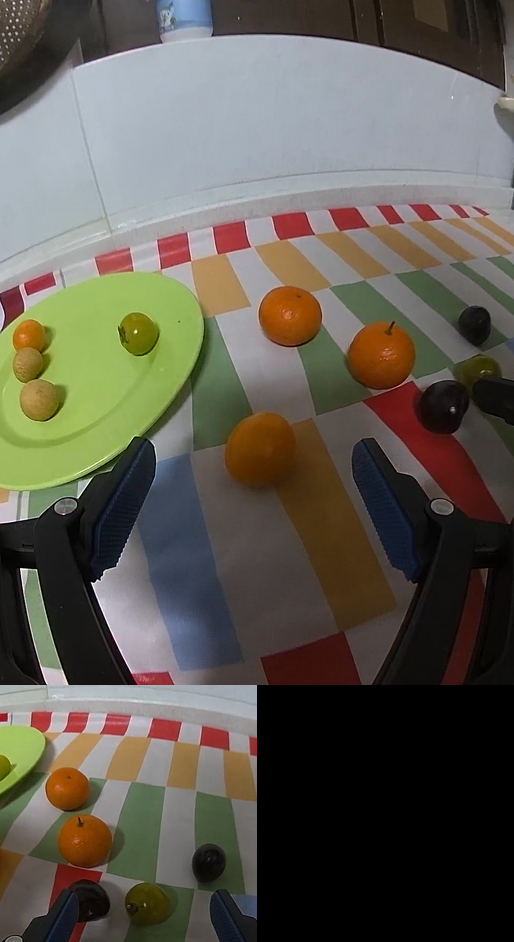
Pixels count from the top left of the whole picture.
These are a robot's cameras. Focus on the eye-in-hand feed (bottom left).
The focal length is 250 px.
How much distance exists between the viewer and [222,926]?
9.2cm

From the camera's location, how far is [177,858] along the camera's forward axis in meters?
0.189

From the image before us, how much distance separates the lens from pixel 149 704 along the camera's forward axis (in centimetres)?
34.1

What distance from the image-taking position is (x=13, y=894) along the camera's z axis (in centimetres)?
16.5

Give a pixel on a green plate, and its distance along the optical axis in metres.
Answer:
[21, 752], 0.299 metres

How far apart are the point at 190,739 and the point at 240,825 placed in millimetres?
168

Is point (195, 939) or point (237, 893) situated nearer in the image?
point (195, 939)

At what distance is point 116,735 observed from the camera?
0.345 m

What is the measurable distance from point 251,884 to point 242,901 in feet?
0.061

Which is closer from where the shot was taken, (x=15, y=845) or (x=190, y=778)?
(x=15, y=845)

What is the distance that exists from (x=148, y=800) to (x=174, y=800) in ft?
0.081

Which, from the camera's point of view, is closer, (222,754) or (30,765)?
(30,765)

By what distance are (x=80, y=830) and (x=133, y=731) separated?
0.748 ft

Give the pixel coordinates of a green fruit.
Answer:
[148, 904]

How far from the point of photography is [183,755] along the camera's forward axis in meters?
0.303

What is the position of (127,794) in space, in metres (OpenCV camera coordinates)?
(-0.001, -0.019, 0.246)

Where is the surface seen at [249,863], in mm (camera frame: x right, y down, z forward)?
(100, 41, 183)

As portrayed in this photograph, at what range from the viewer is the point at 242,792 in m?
0.249

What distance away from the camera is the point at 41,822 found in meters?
0.219
